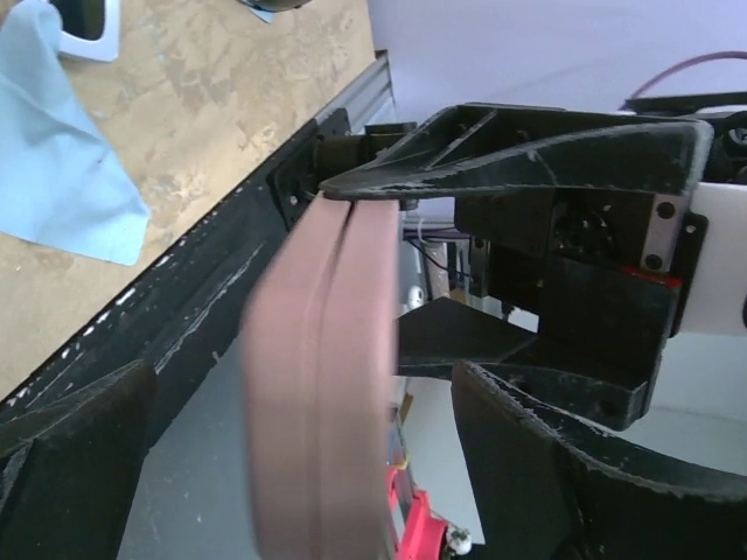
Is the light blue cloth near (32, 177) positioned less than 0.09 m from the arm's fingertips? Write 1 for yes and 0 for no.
0
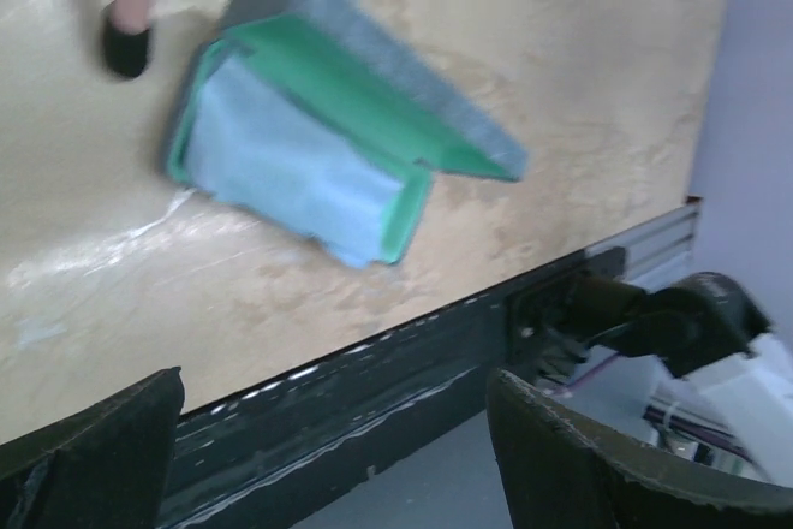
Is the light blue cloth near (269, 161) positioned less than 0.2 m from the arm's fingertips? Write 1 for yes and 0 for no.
1
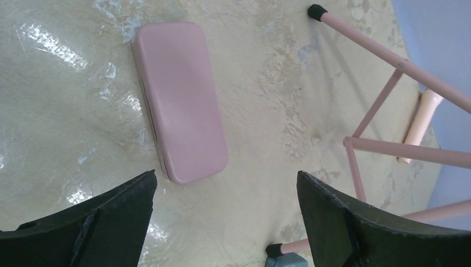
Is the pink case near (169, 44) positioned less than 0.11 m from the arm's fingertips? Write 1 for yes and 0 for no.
0
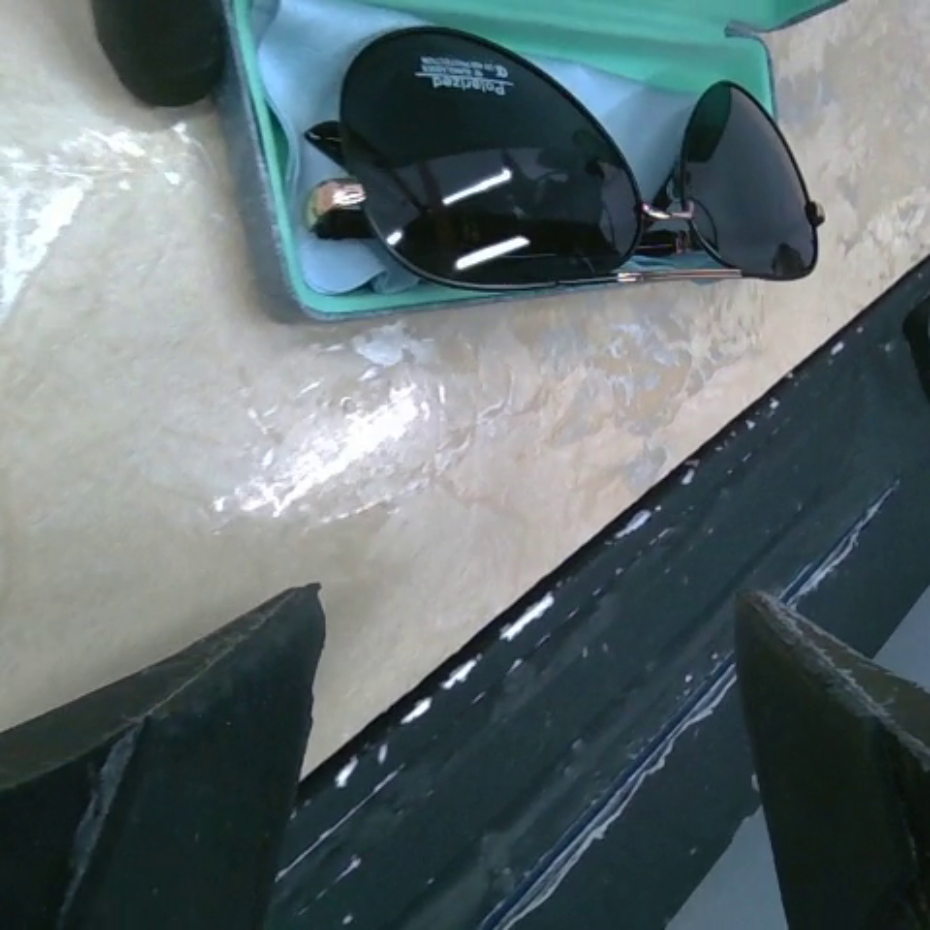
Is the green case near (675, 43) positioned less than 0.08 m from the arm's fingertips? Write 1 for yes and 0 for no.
0
